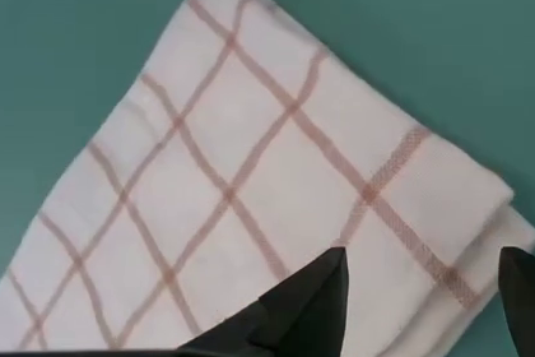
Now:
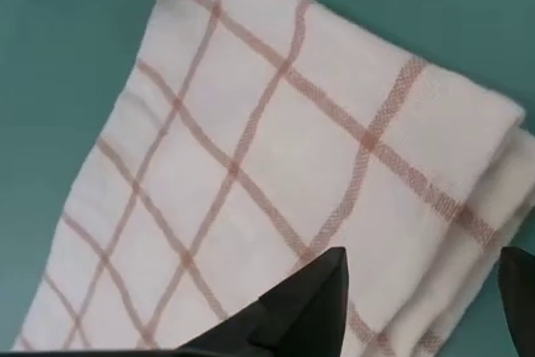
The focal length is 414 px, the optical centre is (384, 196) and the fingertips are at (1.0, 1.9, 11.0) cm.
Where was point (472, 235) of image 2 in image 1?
[454, 295]
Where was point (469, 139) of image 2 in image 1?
[461, 209]
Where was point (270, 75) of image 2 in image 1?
[278, 113]
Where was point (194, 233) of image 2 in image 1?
[179, 251]
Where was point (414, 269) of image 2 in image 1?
[399, 318]
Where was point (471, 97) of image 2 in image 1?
[468, 172]
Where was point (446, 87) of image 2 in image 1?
[446, 158]
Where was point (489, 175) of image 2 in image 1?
[477, 243]
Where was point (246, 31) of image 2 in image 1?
[258, 66]
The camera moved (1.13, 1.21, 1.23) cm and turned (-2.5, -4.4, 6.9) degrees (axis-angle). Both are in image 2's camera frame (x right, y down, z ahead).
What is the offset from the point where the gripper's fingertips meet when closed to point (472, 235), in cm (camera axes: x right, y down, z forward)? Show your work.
Same point in image 1: (454, 295)
Lens distortion: small
Without the rotation = (454, 295) rotated by (2.5, 4.4, -6.9) degrees = (497, 267)
Parallax in y = 267 − 235 = 32 px
Pixels from centre = 267 − 196 = 71 px
Depth = (focal length × move down − pixels from centre × move ahead) ÷ parallax = (414 × 1.21 − 71 × 1.23) ÷ 32 = (500.94 − 87.33) ÷ 32 = 413.61 ÷ 32 = 12.9 cm
Right of the camera = (x − centre x) × depth ÷ focal length = (472 − 384) × 12.9 ÷ 414 = 2.7 cm
Down from the camera = (y − centre y) × depth ÷ focal length = (235 − 196) × 12.9 ÷ 414 = 1.2 cm
Offset = (right, down, depth) − fingertips = (2.7, 1.2, 12.9) − (1.0, 1.9, 11.0) = (1.7, -0.7, 1.9) cm
Would closing now pinch that exact spot? no
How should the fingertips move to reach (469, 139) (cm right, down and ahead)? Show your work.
Same point in image 1: (461, 209)
Lens distortion: small
Without the rotation = (461, 209) rotated by (2.5, 4.4, -6.9) degrees = (494, 180)
Parallax in y = 180 − 139 = 41 px
Pixels from centre = 180 − 196 = -16 px
Depth = (focal length × move down − pixels from centre × move ahead) ÷ parallax = (414 × 1.21 − (-16) × 1.23) ÷ 41 = (500.94 − (-19.68)) ÷ 41 = 520.62 ÷ 41 = 12.7 cm
Right of the camera = (x − centre x) × depth ÷ focal length = (469 − 384) × 12.7 ÷ 414 = 2.6 cm
Down from the camera = (y − centre y) × depth ÷ focal length = (139 − 196) × 12.7 ÷ 414 = -1.7 cm
Offset = (right, down, depth) − fingertips = (2.6, -1.7, 12.7) − (1.0, 1.9, 11.0) = (1.6, -3.6, 1.7) cm
Would closing now pinch that exact spot? no
